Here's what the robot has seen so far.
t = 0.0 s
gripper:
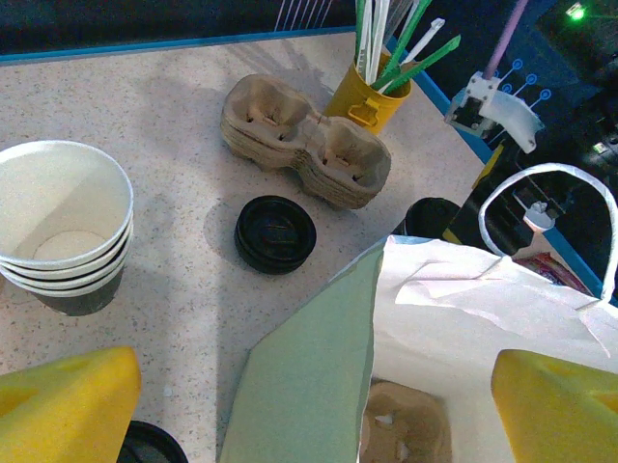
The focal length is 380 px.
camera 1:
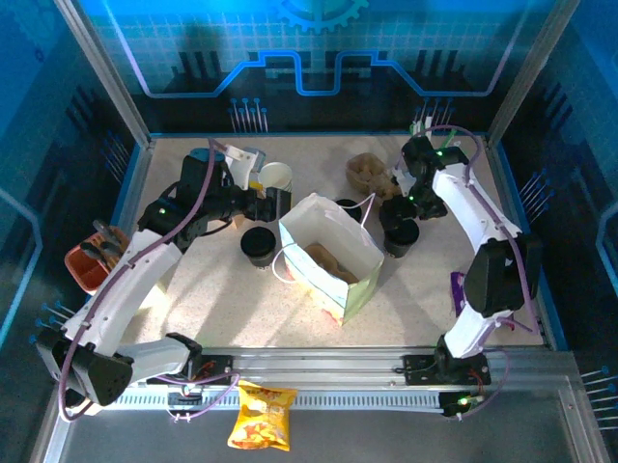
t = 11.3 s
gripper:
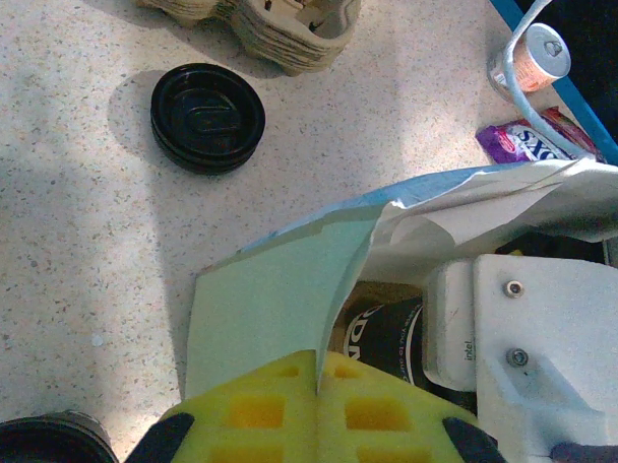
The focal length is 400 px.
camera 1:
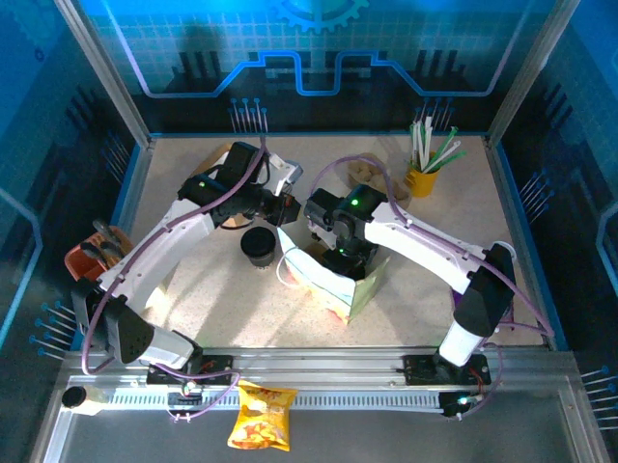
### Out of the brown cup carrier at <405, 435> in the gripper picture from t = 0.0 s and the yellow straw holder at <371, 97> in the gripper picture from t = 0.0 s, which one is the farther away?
the yellow straw holder

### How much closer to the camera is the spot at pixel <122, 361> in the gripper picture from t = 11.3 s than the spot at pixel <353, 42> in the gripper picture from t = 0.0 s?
44.4 cm

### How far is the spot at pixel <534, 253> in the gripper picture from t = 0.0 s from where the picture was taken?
63.3 cm

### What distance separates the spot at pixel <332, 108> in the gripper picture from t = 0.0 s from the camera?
56.0 cm

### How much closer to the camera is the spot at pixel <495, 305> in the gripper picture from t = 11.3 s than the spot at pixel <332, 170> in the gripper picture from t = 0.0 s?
32.2 cm

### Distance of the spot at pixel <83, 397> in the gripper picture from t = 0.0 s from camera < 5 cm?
no

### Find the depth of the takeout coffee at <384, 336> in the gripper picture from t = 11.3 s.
26.3 cm

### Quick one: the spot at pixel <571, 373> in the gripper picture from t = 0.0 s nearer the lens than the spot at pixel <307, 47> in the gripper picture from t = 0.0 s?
yes

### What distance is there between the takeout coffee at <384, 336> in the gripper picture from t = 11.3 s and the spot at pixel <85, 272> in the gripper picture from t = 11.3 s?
22.3 cm

